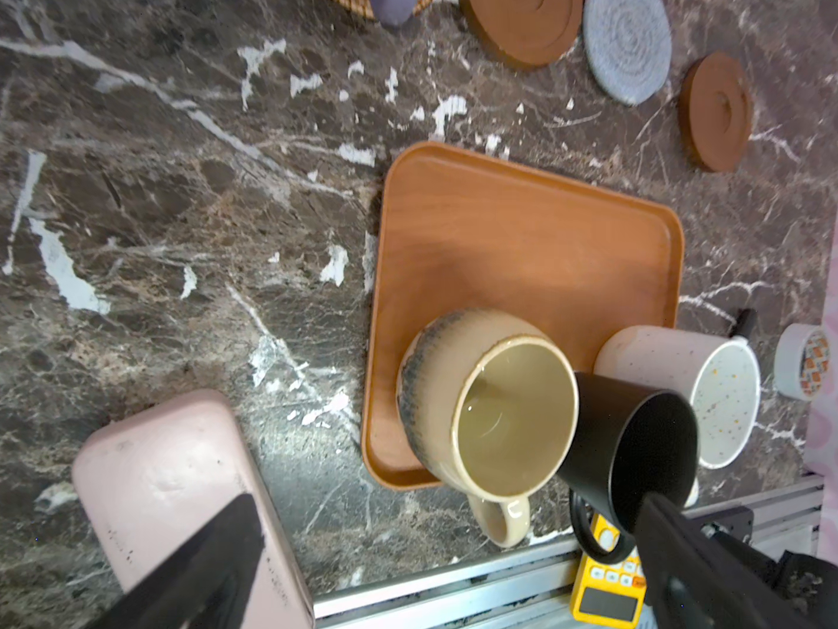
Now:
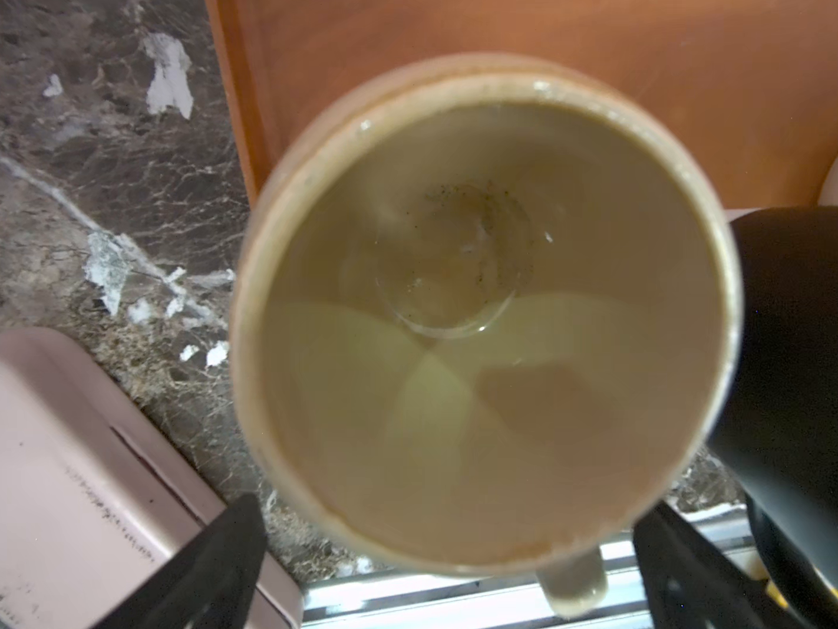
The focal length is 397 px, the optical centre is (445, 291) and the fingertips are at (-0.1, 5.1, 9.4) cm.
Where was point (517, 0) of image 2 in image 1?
[491, 267]
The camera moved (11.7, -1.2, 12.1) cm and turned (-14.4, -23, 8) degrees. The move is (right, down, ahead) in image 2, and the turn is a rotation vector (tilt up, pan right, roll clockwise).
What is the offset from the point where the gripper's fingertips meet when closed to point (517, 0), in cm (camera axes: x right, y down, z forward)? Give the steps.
Same point in image 1: (491, 267)
Lens distortion: small
Without the rotation = (491, 267) rotated by (14.4, 23, -8) degrees = (666, 130)
Shift in x = 666 - 517 = 149 px
Pixels from centre = 666 - 445 = 221 px
Depth = (focal length * move right - pixels from centre * move ahead) / shift = (397 * 11.7 - 221 * 12.1) / 149 = (4644.9 - 2674.1) / 149 = 1970.8 / 149 = 13.2 cm
Right of the camera ~ 2.4 cm
Down from the camera ~ -9.1 cm
From the fingertips = (right, down, depth) - fingertips = (2.4, -9.1, 13.2) - (-0.1, 5.1, 9.4) = (2.5, -14.2, 3.8) cm
If I closed now, would that point be between the fingertips? no
